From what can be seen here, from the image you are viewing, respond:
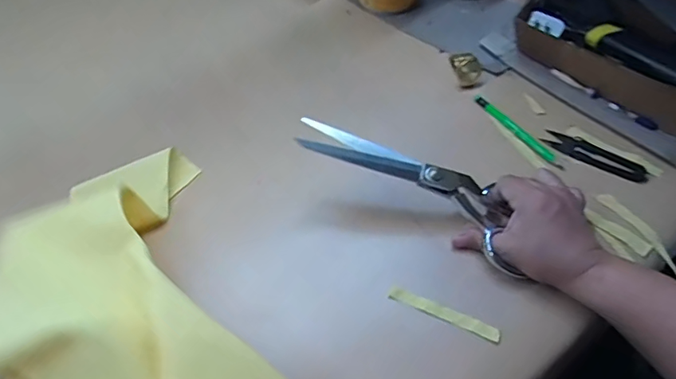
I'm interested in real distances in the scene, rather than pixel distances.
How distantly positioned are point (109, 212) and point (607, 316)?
41.5 centimetres

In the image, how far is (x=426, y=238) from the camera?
447 mm

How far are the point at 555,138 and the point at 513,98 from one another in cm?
6.4

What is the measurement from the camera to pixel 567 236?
1.268ft

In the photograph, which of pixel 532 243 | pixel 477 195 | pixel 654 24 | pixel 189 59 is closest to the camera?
pixel 532 243

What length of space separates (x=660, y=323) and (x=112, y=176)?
0.476 meters

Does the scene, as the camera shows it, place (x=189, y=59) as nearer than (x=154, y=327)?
No

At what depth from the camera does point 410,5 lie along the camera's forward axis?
639 mm

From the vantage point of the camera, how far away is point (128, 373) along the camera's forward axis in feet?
1.045

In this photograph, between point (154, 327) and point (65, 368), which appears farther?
point (154, 327)

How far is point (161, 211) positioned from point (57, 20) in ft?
1.359

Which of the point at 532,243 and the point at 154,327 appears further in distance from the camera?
the point at 532,243

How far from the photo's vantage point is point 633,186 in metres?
0.473

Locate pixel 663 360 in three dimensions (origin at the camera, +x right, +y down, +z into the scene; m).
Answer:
(0.232, 0.122, 0.353)

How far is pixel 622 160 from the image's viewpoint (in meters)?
0.483

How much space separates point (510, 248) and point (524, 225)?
0.023 m

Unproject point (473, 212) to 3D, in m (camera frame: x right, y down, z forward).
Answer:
(0.118, 0.020, 0.431)

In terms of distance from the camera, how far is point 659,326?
35.1 cm

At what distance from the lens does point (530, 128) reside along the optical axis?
52.1cm

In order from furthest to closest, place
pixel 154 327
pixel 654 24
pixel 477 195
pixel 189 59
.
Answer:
1. pixel 189 59
2. pixel 654 24
3. pixel 477 195
4. pixel 154 327

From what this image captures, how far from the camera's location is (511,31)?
0.594 m

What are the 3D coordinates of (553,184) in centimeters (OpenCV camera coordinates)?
(18.3, -0.4, 42.1)

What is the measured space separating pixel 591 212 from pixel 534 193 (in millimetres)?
86
